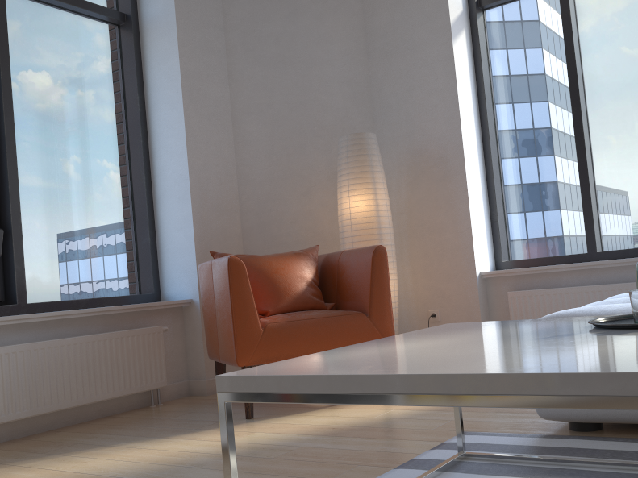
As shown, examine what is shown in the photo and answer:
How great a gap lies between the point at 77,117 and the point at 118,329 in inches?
53.1

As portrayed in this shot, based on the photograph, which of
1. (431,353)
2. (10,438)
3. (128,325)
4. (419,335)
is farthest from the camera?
(128,325)

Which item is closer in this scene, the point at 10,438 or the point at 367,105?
the point at 10,438

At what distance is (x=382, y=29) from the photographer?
5.01m

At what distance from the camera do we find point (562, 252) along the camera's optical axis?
187 inches

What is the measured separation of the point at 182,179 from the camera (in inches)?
178

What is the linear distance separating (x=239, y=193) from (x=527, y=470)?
3.16m

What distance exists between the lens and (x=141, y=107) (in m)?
4.69

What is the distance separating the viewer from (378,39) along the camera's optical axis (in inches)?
198

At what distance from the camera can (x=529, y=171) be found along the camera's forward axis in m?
4.88

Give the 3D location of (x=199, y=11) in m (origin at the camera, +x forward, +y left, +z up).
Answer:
(4.74, 0.78, 1.50)

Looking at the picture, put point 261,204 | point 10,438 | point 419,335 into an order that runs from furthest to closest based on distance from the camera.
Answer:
1. point 261,204
2. point 10,438
3. point 419,335

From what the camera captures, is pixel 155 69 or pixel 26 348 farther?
pixel 155 69

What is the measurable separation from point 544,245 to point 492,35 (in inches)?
59.8

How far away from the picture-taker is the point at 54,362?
11.9 ft

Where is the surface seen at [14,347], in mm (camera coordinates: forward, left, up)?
(3452, 1462, -524)

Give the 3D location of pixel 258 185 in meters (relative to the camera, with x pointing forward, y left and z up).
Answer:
(4.88, 0.41, 0.36)

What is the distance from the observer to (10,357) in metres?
3.43

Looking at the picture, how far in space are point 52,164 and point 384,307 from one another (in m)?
2.13

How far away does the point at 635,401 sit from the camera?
977mm

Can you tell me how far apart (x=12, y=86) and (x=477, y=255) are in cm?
299

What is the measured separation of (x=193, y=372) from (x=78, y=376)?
885 millimetres

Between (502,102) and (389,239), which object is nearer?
(389,239)
